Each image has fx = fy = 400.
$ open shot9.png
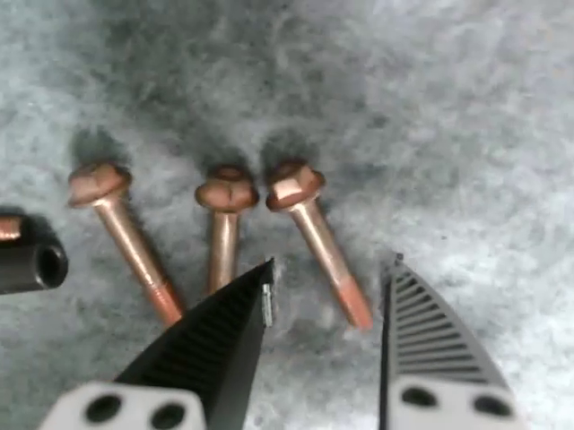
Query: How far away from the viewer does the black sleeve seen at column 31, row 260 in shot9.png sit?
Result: 13.0 centimeters
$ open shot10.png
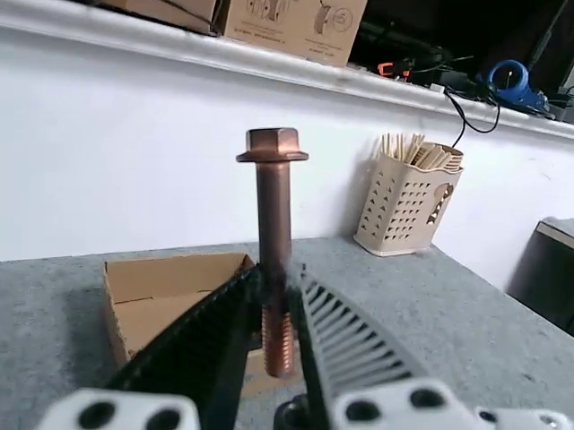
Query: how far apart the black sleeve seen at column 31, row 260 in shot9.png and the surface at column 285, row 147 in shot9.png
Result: 8.9 centimeters
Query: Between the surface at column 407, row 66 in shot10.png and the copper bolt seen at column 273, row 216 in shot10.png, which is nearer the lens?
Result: the copper bolt seen at column 273, row 216 in shot10.png
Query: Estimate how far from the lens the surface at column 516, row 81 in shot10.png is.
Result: 76.5 centimeters
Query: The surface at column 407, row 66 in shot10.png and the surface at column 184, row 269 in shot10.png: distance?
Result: 42.6 centimeters
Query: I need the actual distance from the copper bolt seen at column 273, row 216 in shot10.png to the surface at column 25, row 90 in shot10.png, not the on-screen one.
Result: 35.8 centimeters
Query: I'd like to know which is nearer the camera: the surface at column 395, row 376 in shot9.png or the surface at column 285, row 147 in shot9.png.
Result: the surface at column 395, row 376 in shot9.png
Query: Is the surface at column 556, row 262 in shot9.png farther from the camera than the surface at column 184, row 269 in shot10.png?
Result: no
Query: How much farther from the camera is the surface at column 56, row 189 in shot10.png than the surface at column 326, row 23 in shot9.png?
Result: 30.4 centimeters
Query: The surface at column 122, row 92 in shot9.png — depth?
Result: 12.0 centimeters
